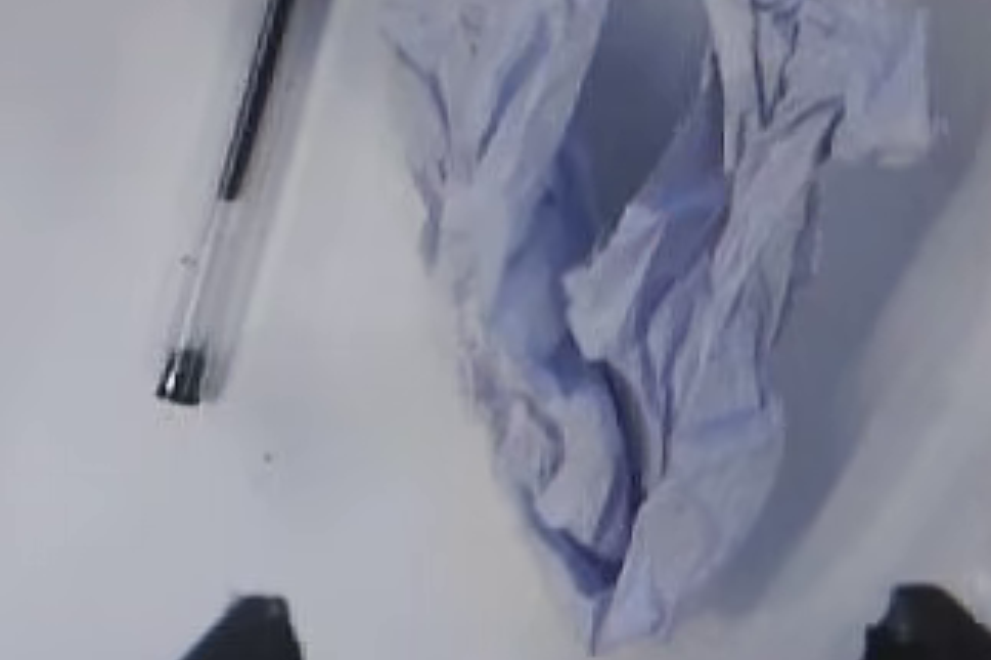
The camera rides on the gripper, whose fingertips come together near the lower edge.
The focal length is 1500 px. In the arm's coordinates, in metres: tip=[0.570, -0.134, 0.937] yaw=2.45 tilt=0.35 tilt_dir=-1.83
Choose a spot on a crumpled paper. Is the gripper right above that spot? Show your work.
Crumpled paper: pixel (645, 302)
Spot straight below the gripper: (666, 410)
Error right in the picture ≈ -0.003 m
Error up in the picture ≈ 0.017 m
Picture right, in the arm's axes = (cos(yaw), sin(yaw)) = (cos(2.45), sin(2.45)) = (-0.770, 0.638)
Picture up, in the arm's axes = (-sin(yaw), cos(yaw)) = (-0.638, -0.770)
Move = error right · picture right + error up · picture up = -0.003 · (-0.770, 0.638) + 0.017 · (-0.638, -0.770) = (-0.009, -0.015) m
New position = tip + move = (0.570, -0.134) + (-0.009, -0.015) = (0.561, -0.149) m
Distance to move = √((-0.009)² + (-0.015)²) = 0.017 m
Lined up (within 0.02 m)? 0.017 < 0.02, so yes
